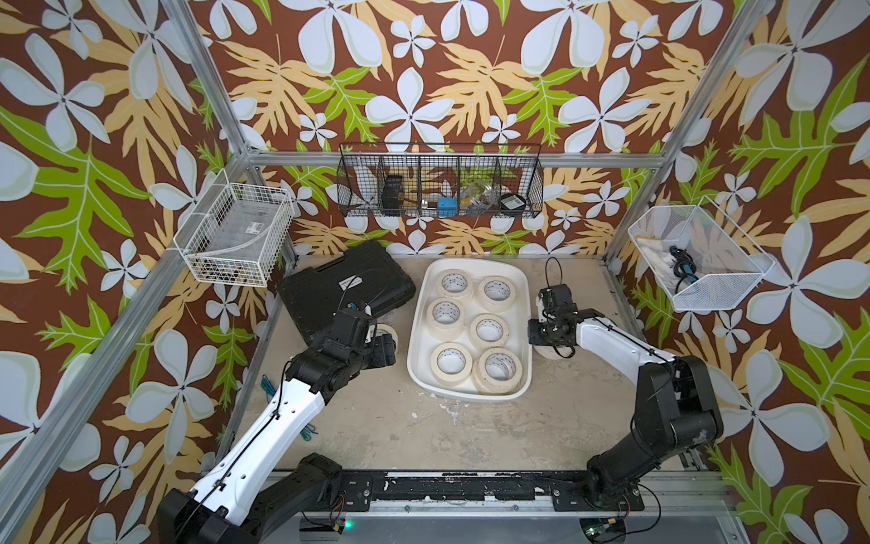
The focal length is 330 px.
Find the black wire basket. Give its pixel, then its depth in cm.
(505, 180), 100.4 cm
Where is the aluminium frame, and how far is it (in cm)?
(359, 526), 76.6 cm
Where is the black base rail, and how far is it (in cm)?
(532, 491), 75.7 cm
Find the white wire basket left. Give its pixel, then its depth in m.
(238, 234), 0.802 m
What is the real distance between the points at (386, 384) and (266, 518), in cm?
46.2
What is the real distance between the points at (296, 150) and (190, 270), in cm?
46.3
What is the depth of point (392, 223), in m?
1.165
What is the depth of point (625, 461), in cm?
58.5
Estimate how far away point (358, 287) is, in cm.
106.0
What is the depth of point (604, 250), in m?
1.256
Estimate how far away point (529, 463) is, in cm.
79.7
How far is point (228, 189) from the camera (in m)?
0.832
